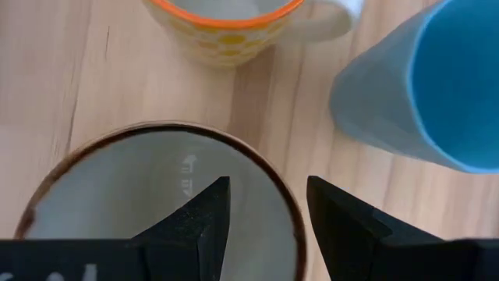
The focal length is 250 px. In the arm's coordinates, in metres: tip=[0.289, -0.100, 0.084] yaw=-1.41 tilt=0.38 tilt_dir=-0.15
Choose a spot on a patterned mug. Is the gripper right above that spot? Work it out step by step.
Patterned mug: at (227, 27)
Going straight down, the gripper lands at: (247, 164)
Offset right in the image ≈ -0.021 m
Offset up in the image ≈ 0.060 m
Image right, in the arm's axes = (cos(yaw), sin(yaw)) = (cos(-1.41), sin(-1.41)) = (0.160, -0.987)
Image up, in the arm's axes = (-sin(yaw), cos(yaw)) = (0.987, 0.160)
Move = offset right * image right + offset up * image up = -0.021 * (0.160, -0.987) + 0.060 * (0.987, 0.160) = (0.056, 0.030) m
New position = tip + move = (0.289, -0.100) + (0.056, 0.030) = (0.345, -0.070) m
Distance to move = sqrt(0.056^2 + 0.030^2) = 0.064 m
Lined up (within 0.02 m)? 0.064 >= 0.02, so no
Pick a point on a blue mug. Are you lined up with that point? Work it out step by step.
Blue mug: at (421, 87)
Going straight down, the gripper lands at: (247, 164)
Offset right in the image ≈ 0.134 m
Offset up in the image ≈ 0.061 m
Image right, in the arm's axes = (cos(yaw), sin(yaw)) = (cos(-1.41), sin(-1.41)) = (0.160, -0.987)
Image up, in the arm's axes = (-sin(yaw), cos(yaw)) = (0.987, 0.160)
Move = offset right * image right + offset up * image up = 0.134 * (0.160, -0.987) + 0.061 * (0.987, 0.160) = (0.082, -0.122) m
New position = tip + move = (0.289, -0.100) + (0.082, -0.122) = (0.371, -0.222) m
Distance to move = sqrt(0.082^2 + (-0.122)^2) = 0.147 m
Lined up (within 0.02 m)? 0.147 >= 0.02, so no
